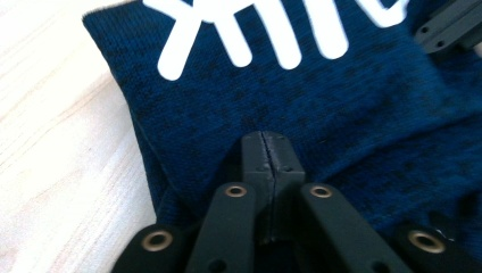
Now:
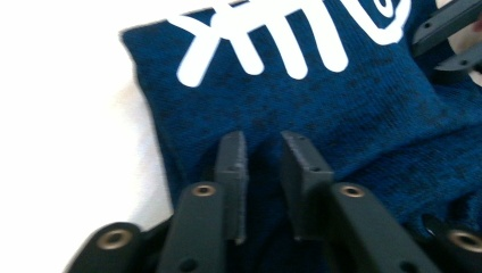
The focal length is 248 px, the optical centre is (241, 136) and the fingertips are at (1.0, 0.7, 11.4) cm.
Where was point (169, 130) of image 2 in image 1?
[152, 130]
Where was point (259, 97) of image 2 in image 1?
[248, 92]
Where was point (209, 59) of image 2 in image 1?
[191, 48]
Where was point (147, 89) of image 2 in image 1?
[122, 84]
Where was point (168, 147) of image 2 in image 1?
[152, 149]
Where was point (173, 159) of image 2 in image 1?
[157, 162]
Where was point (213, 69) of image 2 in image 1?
[195, 59]
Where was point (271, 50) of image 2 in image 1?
[260, 36]
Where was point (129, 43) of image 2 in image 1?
[96, 30]
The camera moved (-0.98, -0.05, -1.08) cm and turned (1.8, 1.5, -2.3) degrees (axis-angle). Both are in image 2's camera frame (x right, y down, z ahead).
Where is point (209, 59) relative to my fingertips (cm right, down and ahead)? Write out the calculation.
Match in image 1: (191, 48)
Lens distortion: small
Corrected for the turn = (191, 48) rotated by (-1.8, -1.5, 2.3) degrees = (188, 54)
Parallax in x = 188 − 209 = -21 px
Pixels from centre = 188 − 241 = -53 px
Depth = (focal length × move right − pixels from centre × move ahead) / parallax = (248 × (-0.98) − (-53) × (-1.08)) / (-21) = (-243.04 − 57.24) / (-21) = -300.28 / (-21) = 14.3 cm
Right of the camera = (x − centre x) × depth / focal length = (209 − 241) × 14.3 / 248 = -1.8 cm
Down from the camera = (y − centre y) × depth / focal length = (59 − 136) × 14.3 / 248 = -4.4 cm
From the fingertips = (right, down, depth) − fingertips = (-1.8, -4.4, 14.3) − (1.0, 0.7, 11.4) = (-2.8, -5.1, 2.9) cm
If I closed now, would that point be between the fingertips? no
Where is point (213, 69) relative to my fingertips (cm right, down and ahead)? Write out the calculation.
Match in image 1: (195, 59)
Lens distortion: small
Corrected for the turn = (195, 59) rotated by (-1.8, -1.5, 2.3) degrees = (192, 65)
Parallax in x = 192 − 213 = -21 px
Pixels from centre = 192 − 241 = -49 px
Depth = (focal length × move right − pixels from centre × move ahead) / parallax = (248 × (-0.98) − (-49) × (-1.08)) / (-21) = (-243.04 − 52.92) / (-21) = -295.96 / (-21) = 14.1 cm
Right of the camera = (x − centre x) × depth / focal length = (213 − 241) × 14.1 / 248 = -1.6 cm
Down from the camera = (y − centre y) × depth / focal length = (69 − 136) × 14.1 / 248 = -3.8 cm
From the fingertips = (right, down, depth) − fingertips = (-1.6, -3.8, 14.1) − (1.0, 0.7, 11.4) = (-2.6, -4.5, 2.7) cm
If I closed now, would that point be between the fingertips? no
